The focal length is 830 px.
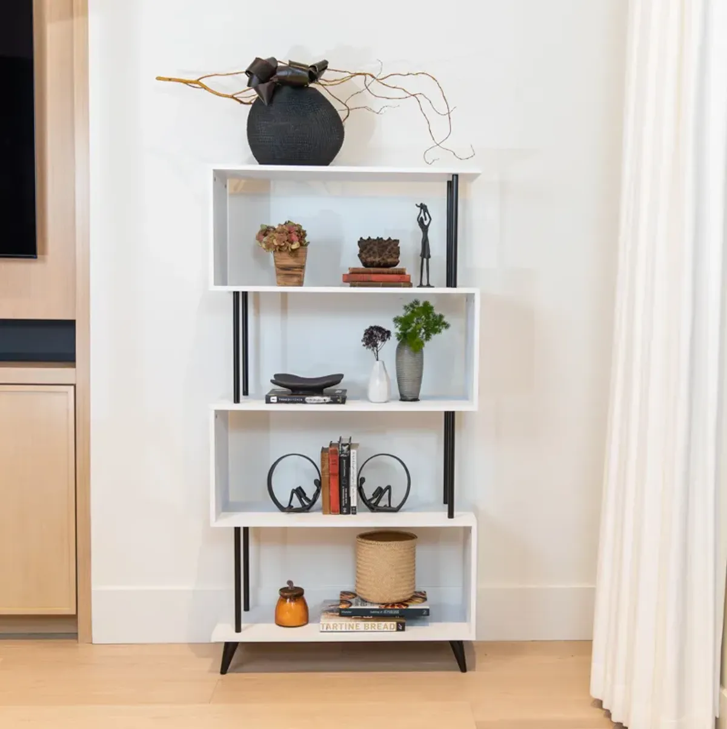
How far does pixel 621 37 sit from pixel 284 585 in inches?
78.1

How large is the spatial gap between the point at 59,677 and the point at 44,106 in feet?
5.53

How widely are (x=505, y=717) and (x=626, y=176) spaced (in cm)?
141

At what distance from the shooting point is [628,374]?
2.01m

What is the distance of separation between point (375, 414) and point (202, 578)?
29.3 inches

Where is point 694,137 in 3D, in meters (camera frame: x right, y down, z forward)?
(0.71, -0.49, 1.77)

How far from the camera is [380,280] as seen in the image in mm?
2320

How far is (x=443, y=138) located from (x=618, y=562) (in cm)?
134

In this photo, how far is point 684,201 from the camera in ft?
5.88

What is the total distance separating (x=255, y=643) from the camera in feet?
8.41

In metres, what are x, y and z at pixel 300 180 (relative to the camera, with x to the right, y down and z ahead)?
(-0.19, -0.56, 2.51)

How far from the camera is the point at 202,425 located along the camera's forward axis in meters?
2.56

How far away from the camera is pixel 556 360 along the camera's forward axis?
2.59 meters

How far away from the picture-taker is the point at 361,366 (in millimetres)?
2568

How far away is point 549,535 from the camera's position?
2.62 meters

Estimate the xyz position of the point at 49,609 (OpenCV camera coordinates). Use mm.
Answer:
(-968, 756, 2555)

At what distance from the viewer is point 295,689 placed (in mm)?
2262

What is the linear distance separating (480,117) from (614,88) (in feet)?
1.37
